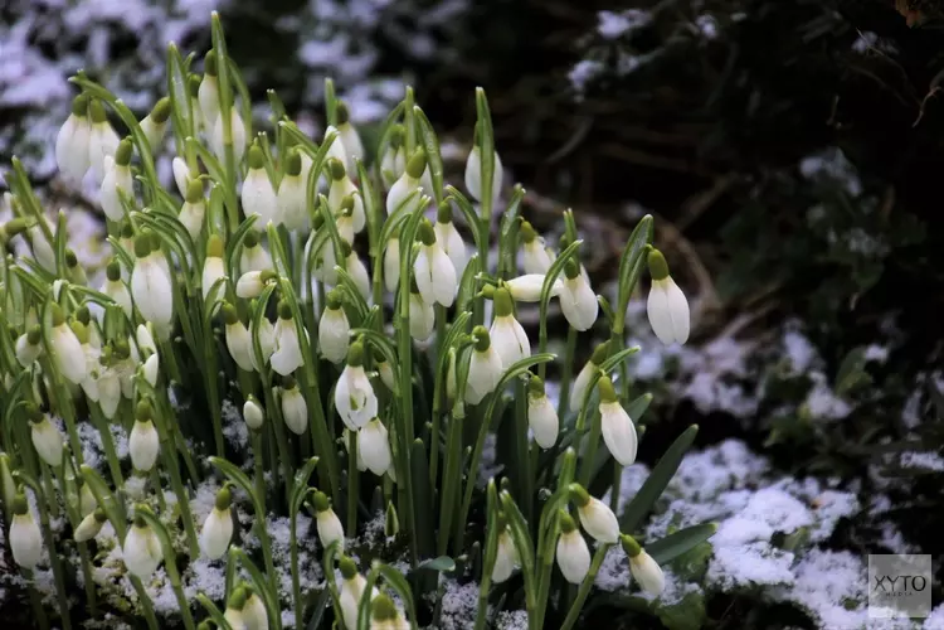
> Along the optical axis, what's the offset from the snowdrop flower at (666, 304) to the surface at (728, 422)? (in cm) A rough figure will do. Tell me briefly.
Around 21cm deeper.
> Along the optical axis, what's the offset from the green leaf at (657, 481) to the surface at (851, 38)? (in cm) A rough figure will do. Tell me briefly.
Around 8cm deeper.
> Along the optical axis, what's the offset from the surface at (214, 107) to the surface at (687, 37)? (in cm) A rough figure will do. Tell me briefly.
Around 14cm deeper.
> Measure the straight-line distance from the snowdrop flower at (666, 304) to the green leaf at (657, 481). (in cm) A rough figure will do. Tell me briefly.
roughly 8cm
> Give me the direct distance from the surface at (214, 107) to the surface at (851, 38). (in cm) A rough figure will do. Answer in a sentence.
I get 23cm.
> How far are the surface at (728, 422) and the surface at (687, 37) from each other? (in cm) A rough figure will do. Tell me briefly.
15cm
